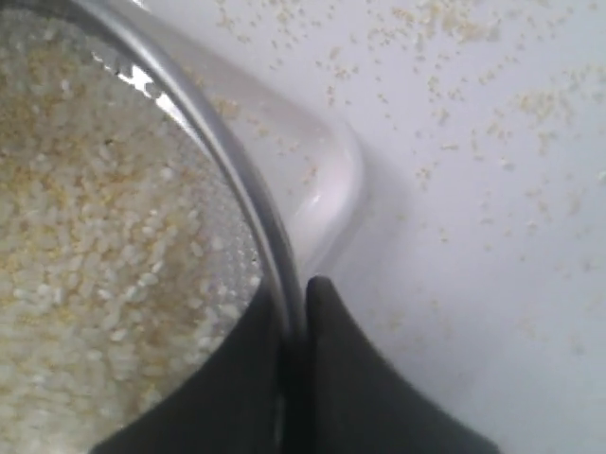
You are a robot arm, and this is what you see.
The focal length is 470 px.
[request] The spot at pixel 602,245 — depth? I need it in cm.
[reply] about 20 cm
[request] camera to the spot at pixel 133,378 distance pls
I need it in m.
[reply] about 0.12 m
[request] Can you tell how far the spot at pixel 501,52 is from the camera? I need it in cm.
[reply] about 20 cm
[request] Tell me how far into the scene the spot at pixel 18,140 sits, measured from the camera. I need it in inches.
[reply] about 5 in
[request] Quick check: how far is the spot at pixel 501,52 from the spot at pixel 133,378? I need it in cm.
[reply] about 18 cm
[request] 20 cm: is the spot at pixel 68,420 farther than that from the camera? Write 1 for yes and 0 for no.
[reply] 0
